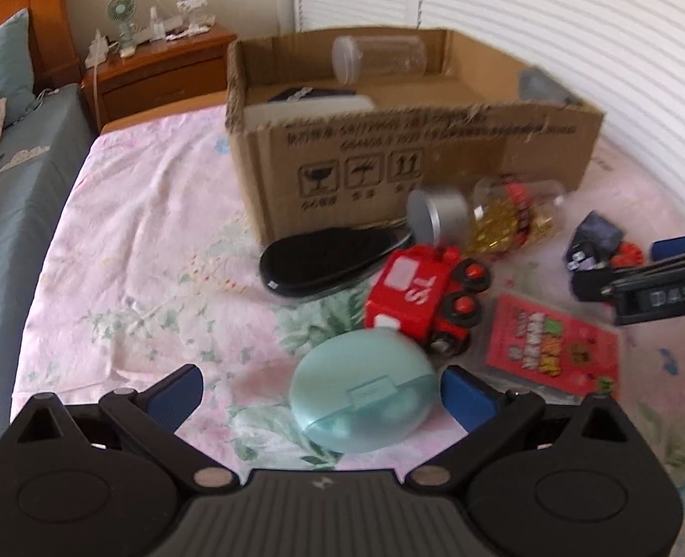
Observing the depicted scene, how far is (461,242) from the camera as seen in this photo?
0.596ft

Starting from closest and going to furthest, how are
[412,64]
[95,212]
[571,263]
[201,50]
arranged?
[571,263] → [95,212] → [412,64] → [201,50]

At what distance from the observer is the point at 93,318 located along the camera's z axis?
0.18 meters

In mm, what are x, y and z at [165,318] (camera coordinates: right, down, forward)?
(-93, 21, 178)

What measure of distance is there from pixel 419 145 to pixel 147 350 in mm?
176

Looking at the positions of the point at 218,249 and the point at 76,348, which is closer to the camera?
the point at 76,348

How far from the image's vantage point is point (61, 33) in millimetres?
688

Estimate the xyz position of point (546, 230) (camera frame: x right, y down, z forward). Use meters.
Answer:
(0.121, -0.029, 0.193)

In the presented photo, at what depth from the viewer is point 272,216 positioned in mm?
193

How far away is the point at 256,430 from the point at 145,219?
0.17 meters

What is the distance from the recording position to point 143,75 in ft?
2.65

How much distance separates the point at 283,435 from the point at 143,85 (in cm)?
106.3

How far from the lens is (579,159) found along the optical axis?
0.22m

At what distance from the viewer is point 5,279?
1.016 ft

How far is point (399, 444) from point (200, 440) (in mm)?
84

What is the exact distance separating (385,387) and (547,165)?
0.623ft

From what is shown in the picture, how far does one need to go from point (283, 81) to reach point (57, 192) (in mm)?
493

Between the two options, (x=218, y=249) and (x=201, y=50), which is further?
(x=201, y=50)

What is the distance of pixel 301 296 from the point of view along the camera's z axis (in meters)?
0.18

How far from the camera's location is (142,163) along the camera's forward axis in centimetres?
28.0

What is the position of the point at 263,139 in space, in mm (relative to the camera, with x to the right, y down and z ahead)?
(-35, -63, 157)

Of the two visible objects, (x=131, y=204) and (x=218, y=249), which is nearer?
(x=218, y=249)

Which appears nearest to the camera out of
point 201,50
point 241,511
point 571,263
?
point 241,511
